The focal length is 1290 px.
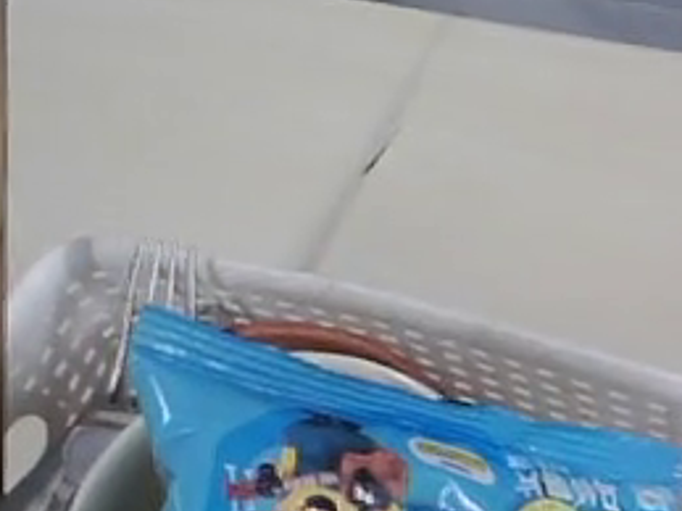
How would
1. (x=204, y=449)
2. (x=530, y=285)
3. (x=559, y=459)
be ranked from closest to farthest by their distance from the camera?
(x=204, y=449), (x=559, y=459), (x=530, y=285)

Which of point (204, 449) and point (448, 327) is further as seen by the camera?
point (448, 327)

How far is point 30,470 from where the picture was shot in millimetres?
370

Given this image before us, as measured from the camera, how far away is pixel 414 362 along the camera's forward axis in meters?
0.34

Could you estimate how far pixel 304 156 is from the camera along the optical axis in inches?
20.01

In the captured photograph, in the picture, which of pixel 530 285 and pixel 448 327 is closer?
pixel 448 327

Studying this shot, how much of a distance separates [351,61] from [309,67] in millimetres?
18

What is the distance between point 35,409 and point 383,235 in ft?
0.47

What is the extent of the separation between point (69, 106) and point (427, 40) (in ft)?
0.50

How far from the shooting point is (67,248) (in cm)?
39.7

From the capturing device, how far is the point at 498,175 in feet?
1.56

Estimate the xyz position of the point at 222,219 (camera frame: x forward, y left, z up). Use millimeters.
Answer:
(503, 44, 13)

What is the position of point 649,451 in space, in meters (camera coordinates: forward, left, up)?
(0.278, -0.067, -0.043)

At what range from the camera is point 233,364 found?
0.25 metres

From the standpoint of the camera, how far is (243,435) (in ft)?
0.80

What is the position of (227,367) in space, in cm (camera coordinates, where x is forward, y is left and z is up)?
(25.1, 2.1, -2.1)

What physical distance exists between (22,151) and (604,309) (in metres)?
0.26

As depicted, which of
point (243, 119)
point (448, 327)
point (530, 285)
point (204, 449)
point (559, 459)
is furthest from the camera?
point (243, 119)

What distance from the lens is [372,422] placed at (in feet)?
0.84

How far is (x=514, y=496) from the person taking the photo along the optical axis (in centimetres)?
26.0

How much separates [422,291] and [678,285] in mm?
90

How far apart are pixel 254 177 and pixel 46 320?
135 millimetres
